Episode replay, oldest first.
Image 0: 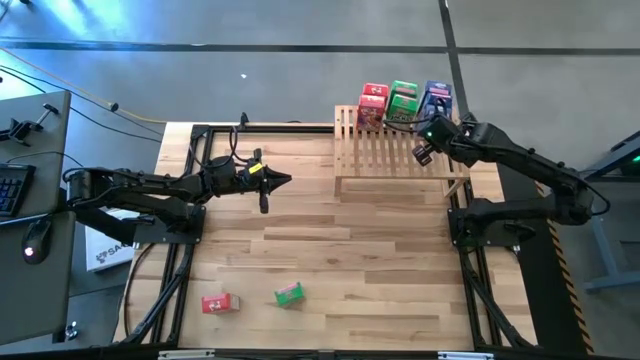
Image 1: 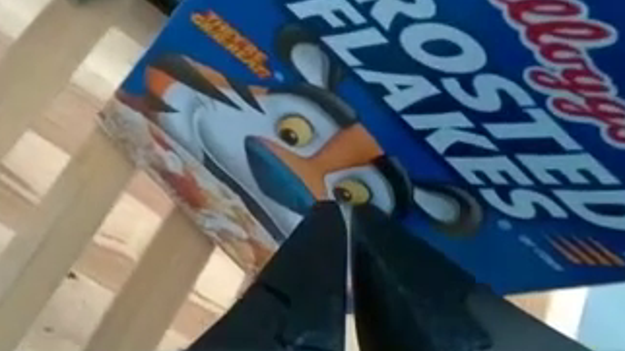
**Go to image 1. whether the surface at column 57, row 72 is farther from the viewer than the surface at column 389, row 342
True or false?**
True

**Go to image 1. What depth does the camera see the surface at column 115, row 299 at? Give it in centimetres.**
14.5

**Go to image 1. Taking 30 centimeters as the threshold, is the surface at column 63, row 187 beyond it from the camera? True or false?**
False

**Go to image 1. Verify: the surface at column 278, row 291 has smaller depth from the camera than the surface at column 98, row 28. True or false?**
True

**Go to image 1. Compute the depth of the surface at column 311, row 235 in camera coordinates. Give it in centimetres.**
9.0

